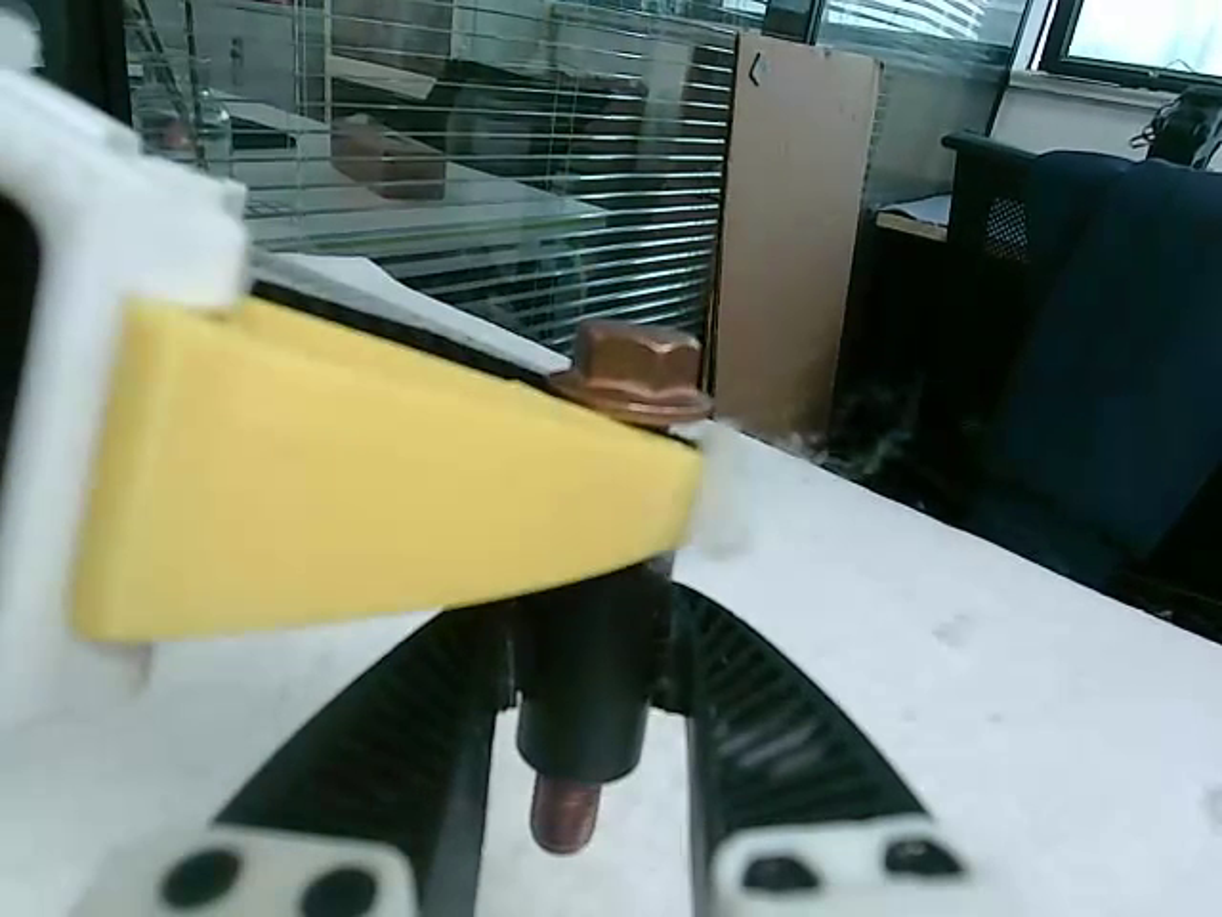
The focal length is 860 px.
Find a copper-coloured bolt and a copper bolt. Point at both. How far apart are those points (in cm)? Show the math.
Copper-coloured bolt: pixel (634, 373), depth: about 10.7 cm
Copper bolt: pixel (566, 803), depth: about 13.1 cm
Difference across the image: about 6.4 cm
Depth difference = 13.1 - 10.7 = 2.4 cm
Distance = sqrt(difference across the image^2 + depth difference^2) = sqrt(6.4^2 + 2.4^2) = 6.8 cm
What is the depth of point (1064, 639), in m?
0.36
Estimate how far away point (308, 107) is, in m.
0.68
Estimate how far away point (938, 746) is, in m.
0.30
